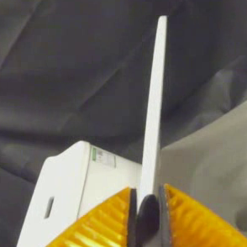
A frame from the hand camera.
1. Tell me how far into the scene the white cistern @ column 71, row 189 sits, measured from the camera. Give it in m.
0.529 meters.
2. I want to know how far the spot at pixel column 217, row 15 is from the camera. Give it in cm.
85.9 centimeters.
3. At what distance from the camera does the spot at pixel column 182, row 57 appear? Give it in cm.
99.2 centimeters.
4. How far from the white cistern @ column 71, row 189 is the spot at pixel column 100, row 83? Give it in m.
0.650 meters.
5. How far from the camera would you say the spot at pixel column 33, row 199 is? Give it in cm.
64.6 centimeters.
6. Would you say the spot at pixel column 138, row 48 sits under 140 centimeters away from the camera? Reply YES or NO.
YES.
